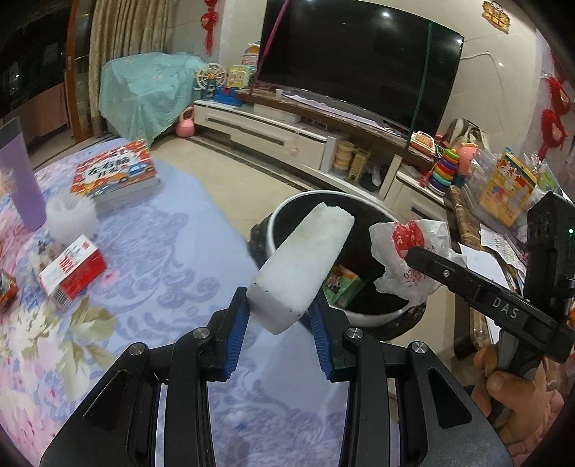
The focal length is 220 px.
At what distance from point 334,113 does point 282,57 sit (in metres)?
0.53

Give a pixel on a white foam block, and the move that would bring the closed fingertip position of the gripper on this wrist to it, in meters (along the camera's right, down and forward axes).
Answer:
(302,269), offset (0.012, -0.019, -0.027)

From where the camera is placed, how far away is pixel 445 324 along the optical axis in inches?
17.48

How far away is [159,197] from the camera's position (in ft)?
0.97

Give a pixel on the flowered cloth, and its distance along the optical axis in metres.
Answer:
(162,252), 0.228 metres

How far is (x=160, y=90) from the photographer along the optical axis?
48.77 inches

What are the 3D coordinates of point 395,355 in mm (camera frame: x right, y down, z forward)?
(44, 44, 65)

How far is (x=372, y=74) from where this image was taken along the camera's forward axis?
864mm

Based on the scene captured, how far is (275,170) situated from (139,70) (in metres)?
1.55

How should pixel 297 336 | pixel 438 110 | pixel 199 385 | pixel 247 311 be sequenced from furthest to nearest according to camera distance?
pixel 438 110 → pixel 297 336 → pixel 247 311 → pixel 199 385

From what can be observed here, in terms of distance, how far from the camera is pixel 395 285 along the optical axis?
0.534ft

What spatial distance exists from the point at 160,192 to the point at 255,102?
1.19 metres

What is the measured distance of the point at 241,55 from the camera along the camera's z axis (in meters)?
1.35

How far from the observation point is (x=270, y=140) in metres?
1.28

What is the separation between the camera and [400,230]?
150mm

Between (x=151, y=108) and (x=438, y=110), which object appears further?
(x=151, y=108)

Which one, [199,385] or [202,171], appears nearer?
[199,385]

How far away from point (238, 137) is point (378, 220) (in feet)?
4.41

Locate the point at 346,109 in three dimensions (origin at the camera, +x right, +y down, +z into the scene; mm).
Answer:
(400, -723, 1070)

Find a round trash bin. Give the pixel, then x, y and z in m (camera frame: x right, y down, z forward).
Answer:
(377, 316), at (0.091, 0.072, 0.176)
